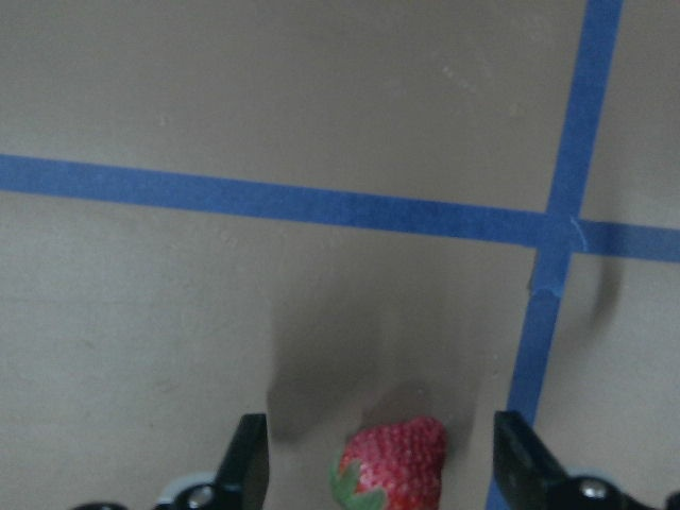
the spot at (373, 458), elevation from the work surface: 2.1 cm
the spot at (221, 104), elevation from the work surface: 0.0 cm
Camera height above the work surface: 14.0 cm
